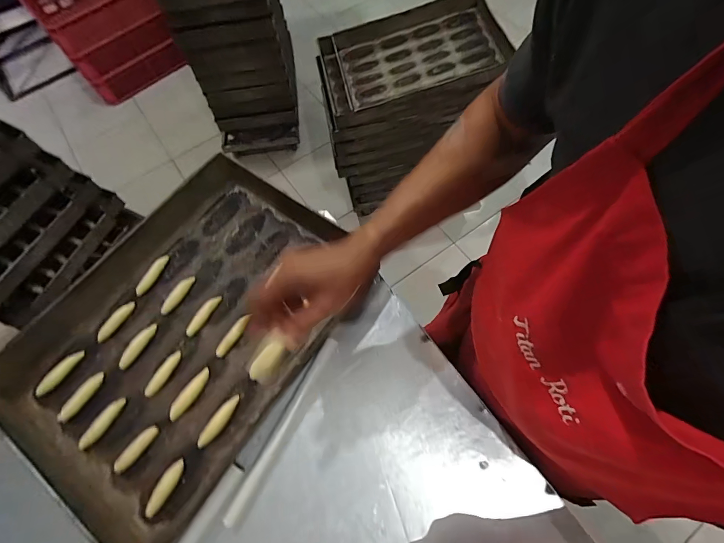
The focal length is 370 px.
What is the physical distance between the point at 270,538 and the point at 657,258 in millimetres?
521

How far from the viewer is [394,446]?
1.701ft

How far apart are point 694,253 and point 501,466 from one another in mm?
425

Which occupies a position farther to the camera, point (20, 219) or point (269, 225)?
point (20, 219)

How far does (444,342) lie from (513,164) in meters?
0.291

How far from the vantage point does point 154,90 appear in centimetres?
183.6

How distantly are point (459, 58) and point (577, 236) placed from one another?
1164mm

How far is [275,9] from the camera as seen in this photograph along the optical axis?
4.079 ft

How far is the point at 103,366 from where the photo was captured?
0.580m

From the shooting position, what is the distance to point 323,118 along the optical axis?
5.825ft

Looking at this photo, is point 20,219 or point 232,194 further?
point 20,219

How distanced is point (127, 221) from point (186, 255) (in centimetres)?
79.7

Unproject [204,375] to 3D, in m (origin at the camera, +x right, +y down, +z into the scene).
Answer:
(-0.236, 0.157, 0.558)

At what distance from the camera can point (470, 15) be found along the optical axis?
3.999ft

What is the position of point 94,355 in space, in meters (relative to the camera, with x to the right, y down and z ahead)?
(-0.424, 0.133, 0.589)

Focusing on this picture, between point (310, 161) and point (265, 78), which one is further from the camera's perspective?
point (310, 161)

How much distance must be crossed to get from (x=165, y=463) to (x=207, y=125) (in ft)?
5.588

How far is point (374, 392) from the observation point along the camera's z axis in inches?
21.55

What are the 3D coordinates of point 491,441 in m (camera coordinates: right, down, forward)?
(0.178, 0.235, 0.511)

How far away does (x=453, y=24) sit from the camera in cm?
122.8

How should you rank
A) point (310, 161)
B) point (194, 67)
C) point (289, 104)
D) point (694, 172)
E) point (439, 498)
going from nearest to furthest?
point (694, 172) < point (439, 498) < point (194, 67) < point (289, 104) < point (310, 161)

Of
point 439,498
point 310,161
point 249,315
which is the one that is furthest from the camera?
point 310,161

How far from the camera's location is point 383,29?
4.008 ft
